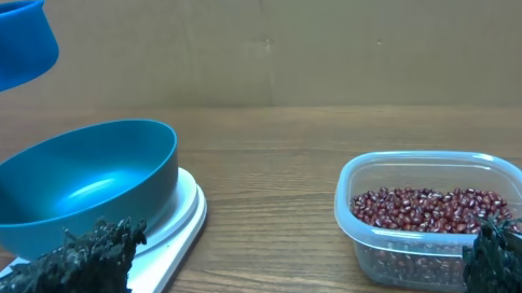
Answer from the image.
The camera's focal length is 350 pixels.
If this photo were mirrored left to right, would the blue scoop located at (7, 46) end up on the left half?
No.
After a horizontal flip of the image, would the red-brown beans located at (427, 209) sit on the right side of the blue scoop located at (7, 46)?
No.
